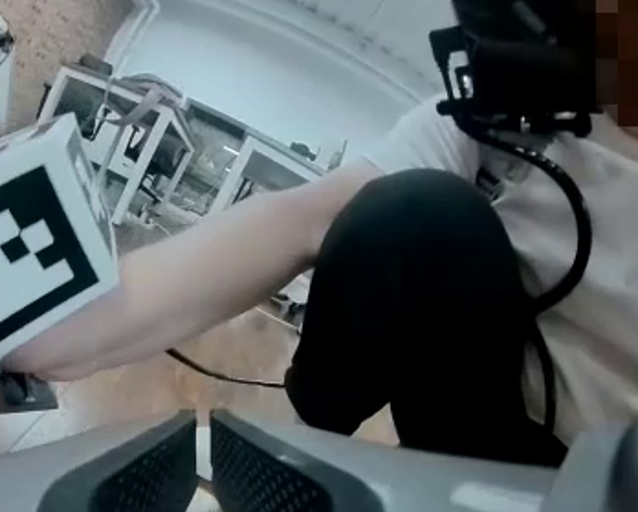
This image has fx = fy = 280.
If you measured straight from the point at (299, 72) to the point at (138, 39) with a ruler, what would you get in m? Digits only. 1.82
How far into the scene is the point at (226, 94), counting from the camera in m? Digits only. 2.63
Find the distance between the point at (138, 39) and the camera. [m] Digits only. 2.22
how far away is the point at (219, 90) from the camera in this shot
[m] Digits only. 2.60
